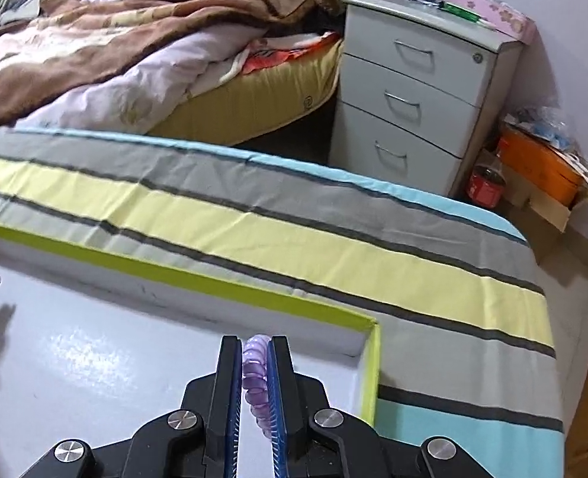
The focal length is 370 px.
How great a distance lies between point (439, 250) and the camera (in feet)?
0.79

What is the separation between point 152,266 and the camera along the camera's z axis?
6.59 inches

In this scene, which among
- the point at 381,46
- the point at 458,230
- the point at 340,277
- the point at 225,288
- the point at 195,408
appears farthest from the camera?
the point at 381,46

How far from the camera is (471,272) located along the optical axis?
0.755ft

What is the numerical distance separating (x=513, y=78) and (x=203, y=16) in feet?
2.95

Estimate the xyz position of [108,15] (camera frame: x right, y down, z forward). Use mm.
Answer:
(-605, -781, 958)

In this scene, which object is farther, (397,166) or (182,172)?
(397,166)

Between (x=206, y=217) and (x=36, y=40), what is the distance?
1209mm

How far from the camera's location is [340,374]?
6.65 inches

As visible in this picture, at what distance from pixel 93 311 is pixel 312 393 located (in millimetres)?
146

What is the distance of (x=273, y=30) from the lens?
0.85 meters

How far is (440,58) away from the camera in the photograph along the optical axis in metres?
0.70

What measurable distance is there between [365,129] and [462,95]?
299 millimetres

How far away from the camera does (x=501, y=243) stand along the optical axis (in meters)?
0.26

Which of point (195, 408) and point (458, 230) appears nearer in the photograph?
point (195, 408)

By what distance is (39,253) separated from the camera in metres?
0.18

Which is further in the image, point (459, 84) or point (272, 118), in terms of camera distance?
point (272, 118)

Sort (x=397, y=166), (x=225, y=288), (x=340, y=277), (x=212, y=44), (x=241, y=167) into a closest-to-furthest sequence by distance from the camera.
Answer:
(x=225, y=288), (x=340, y=277), (x=241, y=167), (x=212, y=44), (x=397, y=166)

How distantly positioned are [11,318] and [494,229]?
0.35 meters

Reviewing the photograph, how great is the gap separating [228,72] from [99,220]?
614mm

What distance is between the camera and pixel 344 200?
267 mm

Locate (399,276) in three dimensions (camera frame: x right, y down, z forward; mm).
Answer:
(67, 23, 222)

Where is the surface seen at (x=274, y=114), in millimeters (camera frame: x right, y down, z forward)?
(-42, -303, 848)
